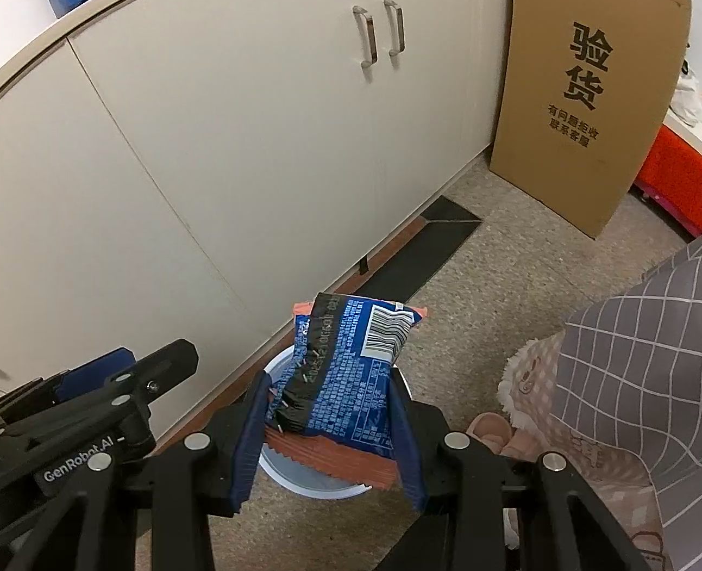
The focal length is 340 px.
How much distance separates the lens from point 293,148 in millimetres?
443

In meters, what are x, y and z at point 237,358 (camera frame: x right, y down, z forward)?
(-0.238, 0.152, 0.662)

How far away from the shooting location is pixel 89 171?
0.247 m

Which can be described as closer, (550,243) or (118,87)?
(118,87)

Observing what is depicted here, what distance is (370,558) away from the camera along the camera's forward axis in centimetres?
52.3

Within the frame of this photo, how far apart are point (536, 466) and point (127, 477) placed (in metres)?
0.102

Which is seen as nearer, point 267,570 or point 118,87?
point 118,87

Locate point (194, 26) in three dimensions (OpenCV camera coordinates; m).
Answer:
(-0.151, -0.264, 0.233)

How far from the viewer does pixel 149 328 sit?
0.435 metres

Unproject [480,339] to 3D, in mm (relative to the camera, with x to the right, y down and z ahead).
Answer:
(307, 125, 741)

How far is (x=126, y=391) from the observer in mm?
98

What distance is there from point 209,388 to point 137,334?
27.7 cm

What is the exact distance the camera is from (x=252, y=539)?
55.5 cm

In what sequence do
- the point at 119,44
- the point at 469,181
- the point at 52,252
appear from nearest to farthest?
the point at 119,44, the point at 52,252, the point at 469,181

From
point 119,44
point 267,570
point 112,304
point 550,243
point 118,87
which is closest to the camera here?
point 119,44

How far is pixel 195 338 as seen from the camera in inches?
20.88

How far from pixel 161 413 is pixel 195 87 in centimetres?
60.1

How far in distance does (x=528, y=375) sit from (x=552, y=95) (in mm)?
710

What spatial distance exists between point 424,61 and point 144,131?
0.494 m

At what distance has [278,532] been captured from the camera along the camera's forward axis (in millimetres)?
565

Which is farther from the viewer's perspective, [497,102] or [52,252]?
[497,102]

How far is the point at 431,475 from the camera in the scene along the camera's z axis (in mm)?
67

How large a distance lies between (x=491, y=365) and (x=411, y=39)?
26.96 inches
